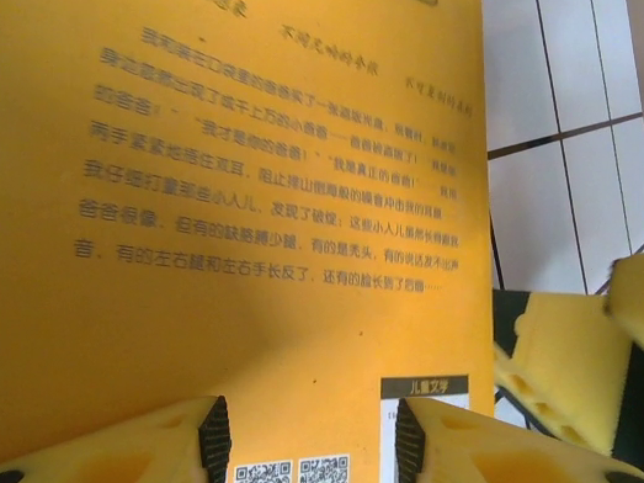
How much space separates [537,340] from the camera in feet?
0.52

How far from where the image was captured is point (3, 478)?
61 mm

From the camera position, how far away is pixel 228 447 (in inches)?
3.71

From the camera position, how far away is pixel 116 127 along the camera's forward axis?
0.09m

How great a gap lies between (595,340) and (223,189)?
13.3 centimetres

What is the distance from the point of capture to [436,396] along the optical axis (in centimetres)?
13.7

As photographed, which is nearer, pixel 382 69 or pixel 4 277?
pixel 4 277

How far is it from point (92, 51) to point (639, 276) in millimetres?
118

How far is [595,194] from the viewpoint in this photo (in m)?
0.32

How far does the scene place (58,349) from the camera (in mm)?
78

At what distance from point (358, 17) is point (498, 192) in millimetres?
120

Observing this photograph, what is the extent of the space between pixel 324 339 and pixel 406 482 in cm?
3.7

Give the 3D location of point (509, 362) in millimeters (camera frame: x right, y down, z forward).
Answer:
(60, 39, 157)

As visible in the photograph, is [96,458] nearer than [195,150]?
Yes

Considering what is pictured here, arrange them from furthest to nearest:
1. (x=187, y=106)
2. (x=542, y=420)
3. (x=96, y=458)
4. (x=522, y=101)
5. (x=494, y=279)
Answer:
(x=522, y=101) → (x=494, y=279) → (x=542, y=420) → (x=187, y=106) → (x=96, y=458)

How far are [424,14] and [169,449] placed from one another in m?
0.14

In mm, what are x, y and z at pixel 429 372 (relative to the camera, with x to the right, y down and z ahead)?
(30, 37, 137)

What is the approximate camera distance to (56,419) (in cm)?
7.7

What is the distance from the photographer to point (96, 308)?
0.08 metres

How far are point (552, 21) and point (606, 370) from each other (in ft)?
0.71

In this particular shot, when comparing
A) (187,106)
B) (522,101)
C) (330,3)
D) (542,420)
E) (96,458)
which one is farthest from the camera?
(522,101)

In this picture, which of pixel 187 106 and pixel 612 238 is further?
pixel 612 238

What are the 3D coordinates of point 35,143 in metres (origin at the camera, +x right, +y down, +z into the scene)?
(-0.048, -0.016, 0.079)
